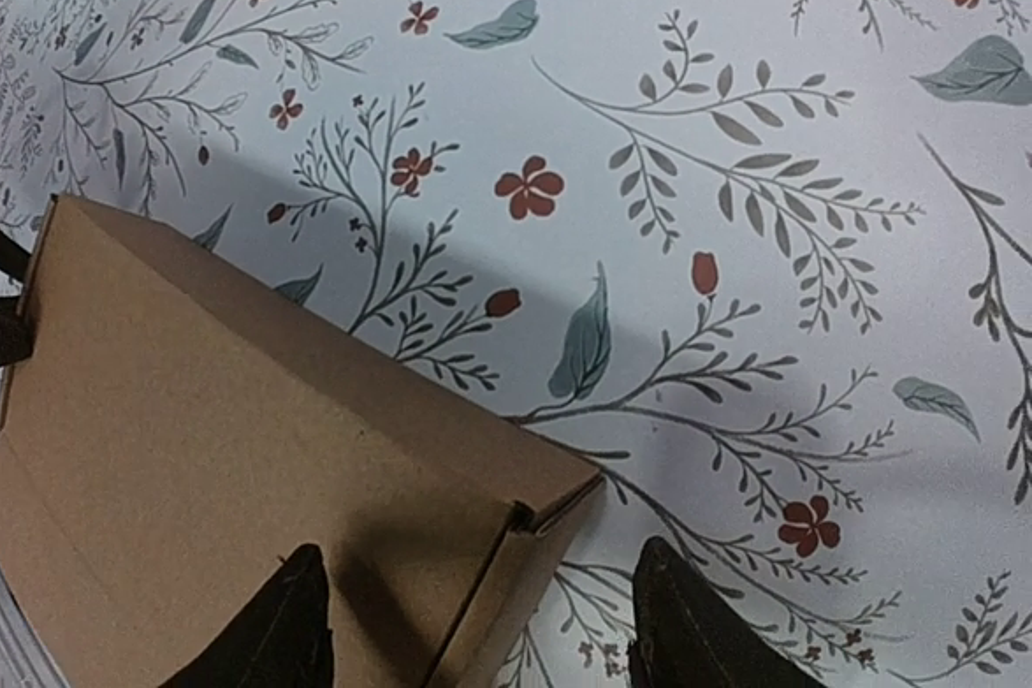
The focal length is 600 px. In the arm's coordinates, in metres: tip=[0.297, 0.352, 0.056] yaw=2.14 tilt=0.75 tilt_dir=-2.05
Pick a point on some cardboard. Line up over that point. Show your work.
Cardboard: pixel (194, 428)
Going straight down, the gripper lands at: (479, 571)
Gap right in the picture ≈ -0.066 m
Gap up in the picture ≈ 0.022 m
Picture right, in the arm's axes = (cos(yaw), sin(yaw)) = (cos(2.14), sin(2.14)) = (-0.539, 0.842)
Picture up, in the arm's axes = (-sin(yaw), cos(yaw)) = (-0.842, -0.539)
Move = gap right × picture right + gap up × picture up = -0.066 × (-0.539, 0.842) + 0.022 × (-0.842, -0.539) = (0.017, -0.067) m
Goal = tip + move = (0.297, 0.352) + (0.017, -0.067) = (0.314, 0.285) m
Distance to move = √(0.017² + (-0.067)²) = 0.069 m
Lined up to begin with (within 0.02 m)? 0.069 ≥ 0.02, so no
